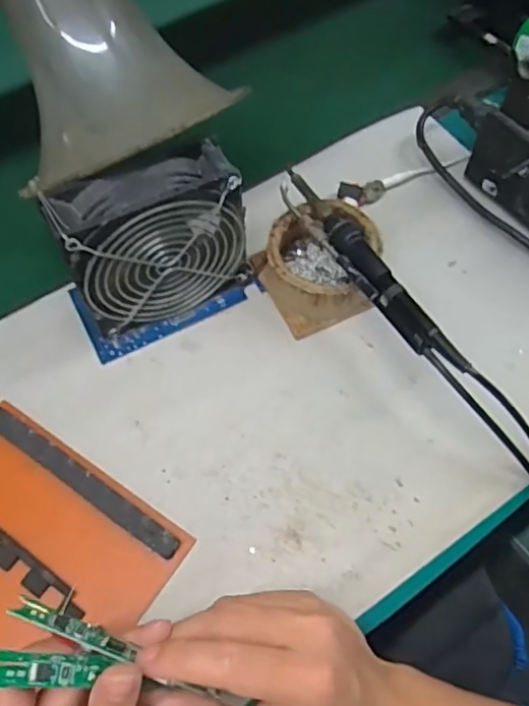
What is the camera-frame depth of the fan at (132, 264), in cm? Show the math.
Edges: (58, 243), (242, 179)
Actual size across the view: about 13.7 cm
Size in the image = sqrt((242 - 58)^2 + (243 - 179)^2) = 195 px
Focal length: about 600 px
Distance from the camera = focal length * actual size / size in the image = 600 * 13.7 / 195 = 42.2 cm
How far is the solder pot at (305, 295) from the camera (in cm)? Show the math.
Edges: (265, 291), (380, 233)
Actual size across the view: about 10.0 cm
Size in the image = sqrt((380 - 265)^2 + (291 - 233)^2) = 129 px
Distance from the camera = focal length * actual size / size in the image = 600 * 10.0 / 129 = 46.5 cm
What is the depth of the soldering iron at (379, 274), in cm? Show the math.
Edges: (291, 169), (444, 358)
Actual size across the view: about 17.2 cm
Size in the image = sqrt((444 - 291)^2 + (358 - 169)^2) = 243 px
Distance from the camera = focal length * actual size / size in the image = 600 * 17.2 / 243 = 42.5 cm
